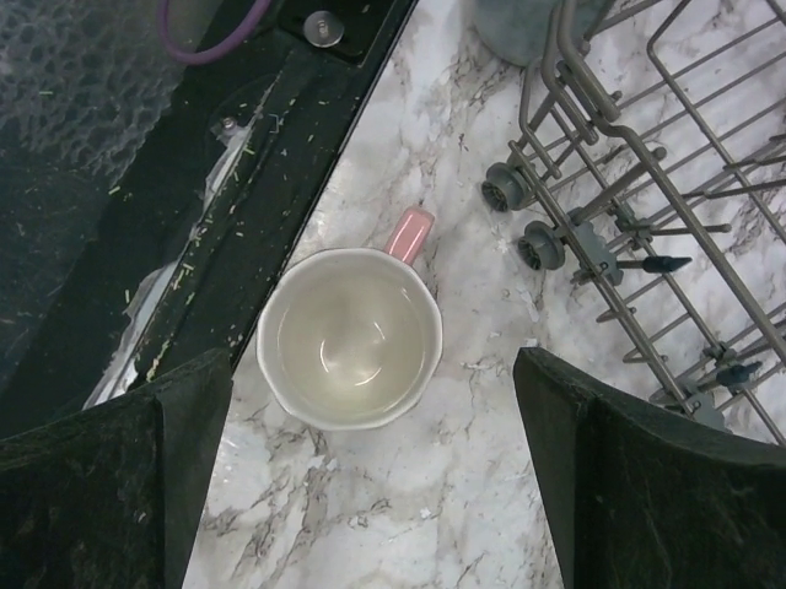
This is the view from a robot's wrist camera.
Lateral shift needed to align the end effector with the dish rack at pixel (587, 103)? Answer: right by 0.09 m
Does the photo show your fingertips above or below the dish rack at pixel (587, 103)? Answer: below
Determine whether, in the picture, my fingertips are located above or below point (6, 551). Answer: above
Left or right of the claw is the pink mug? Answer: left
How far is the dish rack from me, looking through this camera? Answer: 0.20 m
